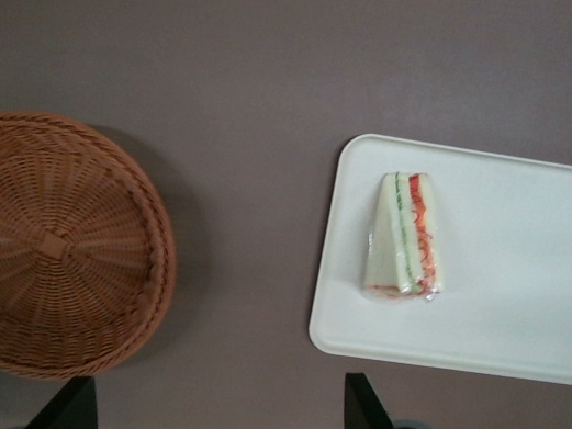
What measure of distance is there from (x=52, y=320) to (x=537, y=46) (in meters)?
0.634

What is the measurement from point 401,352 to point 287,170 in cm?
26.9

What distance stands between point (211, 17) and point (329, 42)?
5.07 inches

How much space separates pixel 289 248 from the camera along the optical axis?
506 millimetres

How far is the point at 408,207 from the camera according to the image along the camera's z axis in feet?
1.517

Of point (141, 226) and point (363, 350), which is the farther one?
point (363, 350)

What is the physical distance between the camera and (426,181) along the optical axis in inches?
19.31

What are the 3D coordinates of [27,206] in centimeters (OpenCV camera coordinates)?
(-29.0, -0.9, 47.1)

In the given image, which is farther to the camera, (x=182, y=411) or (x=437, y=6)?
(x=182, y=411)

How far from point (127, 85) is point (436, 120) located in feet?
1.124

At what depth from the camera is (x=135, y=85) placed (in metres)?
0.469

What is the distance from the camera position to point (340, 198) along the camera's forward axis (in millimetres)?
494

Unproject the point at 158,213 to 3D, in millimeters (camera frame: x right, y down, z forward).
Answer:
(-130, -1, 431)

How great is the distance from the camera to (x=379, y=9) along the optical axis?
1.520ft

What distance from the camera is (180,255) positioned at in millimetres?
502

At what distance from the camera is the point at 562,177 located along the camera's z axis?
49.6 cm

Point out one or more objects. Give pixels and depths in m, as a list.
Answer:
- basket (37, 245): 0.481 m
- tray (536, 298): 0.521 m
- sandwich (404, 238): 0.436 m

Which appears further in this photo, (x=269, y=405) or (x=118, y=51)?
(x=269, y=405)
